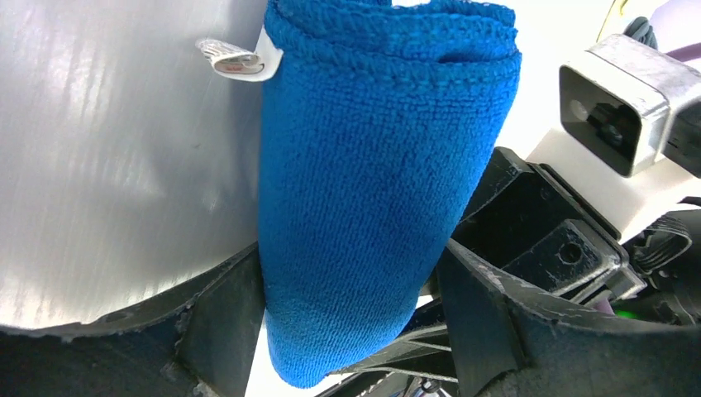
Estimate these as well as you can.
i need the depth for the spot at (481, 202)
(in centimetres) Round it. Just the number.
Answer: 17
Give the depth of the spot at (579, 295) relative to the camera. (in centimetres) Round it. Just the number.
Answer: 14
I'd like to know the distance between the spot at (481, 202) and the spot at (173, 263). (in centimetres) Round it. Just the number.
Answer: 13
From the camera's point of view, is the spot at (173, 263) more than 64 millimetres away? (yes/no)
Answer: Yes.
